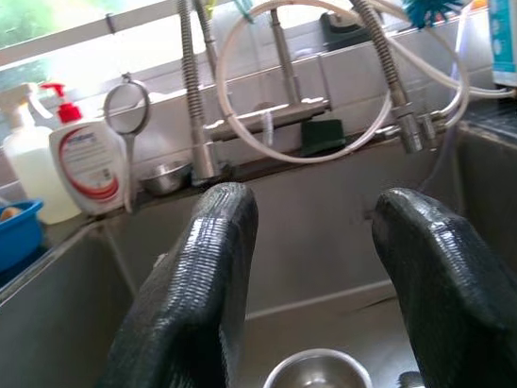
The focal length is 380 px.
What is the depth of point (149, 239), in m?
0.531
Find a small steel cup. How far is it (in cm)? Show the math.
Position in the image: (317, 383)
Opposite edges: (268, 377), (370, 377)
Apparent size = 370 - 268 = 102 px
True size ≈ 11.1 cm
Depth = focal length · true size / apparent size = 380 · 11.1 / 102 = 41.4 cm
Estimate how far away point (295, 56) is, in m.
0.511
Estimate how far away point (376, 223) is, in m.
0.104
